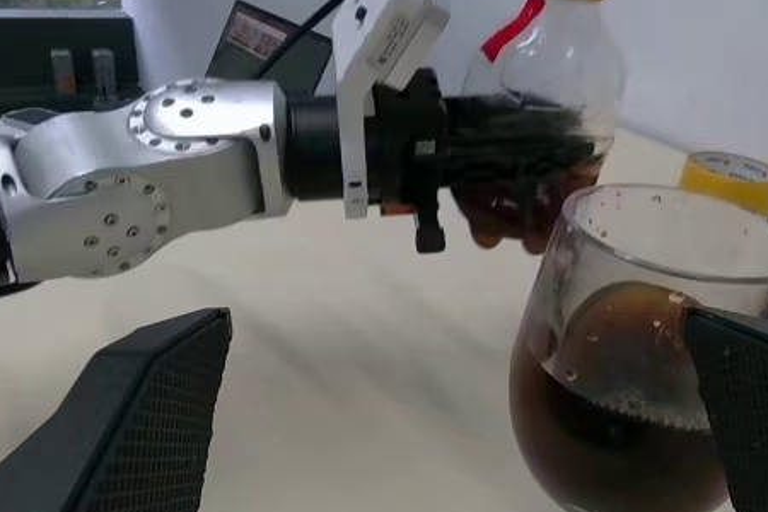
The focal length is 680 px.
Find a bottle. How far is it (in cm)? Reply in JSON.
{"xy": [553, 58], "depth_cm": 27.4}
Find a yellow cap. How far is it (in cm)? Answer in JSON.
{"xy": [750, 183], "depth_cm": 60.7}
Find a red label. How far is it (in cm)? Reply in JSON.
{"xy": [535, 4], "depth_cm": 27.0}
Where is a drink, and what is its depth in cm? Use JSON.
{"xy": [625, 459], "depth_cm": 17.0}
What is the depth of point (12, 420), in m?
0.34
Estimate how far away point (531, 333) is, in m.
0.20
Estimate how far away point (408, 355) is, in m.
0.40
